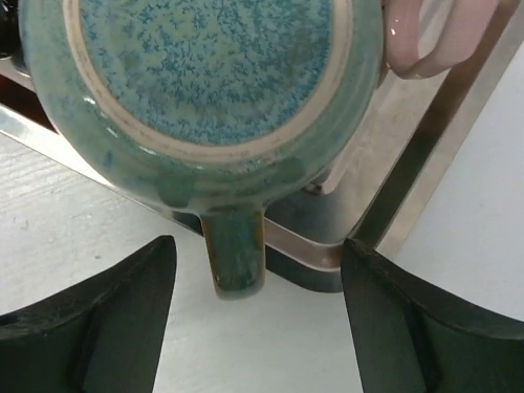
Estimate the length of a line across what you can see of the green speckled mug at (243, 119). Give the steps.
True size ≈ 8.7 cm
Edge pixels: (50, 119), (361, 119)
Size in pixels = 361 - 50 = 311 px
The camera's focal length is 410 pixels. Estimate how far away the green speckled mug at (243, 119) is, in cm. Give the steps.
Depth = focal length * true size / size in pixels = 410 * 8.7 / 311 = 11.5 cm
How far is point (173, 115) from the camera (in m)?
0.106
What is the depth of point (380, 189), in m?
0.203
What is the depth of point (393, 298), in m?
0.092
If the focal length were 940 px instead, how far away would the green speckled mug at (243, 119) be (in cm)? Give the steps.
Depth = focal length * true size / size in pixels = 940 * 8.7 / 311 = 26.3 cm
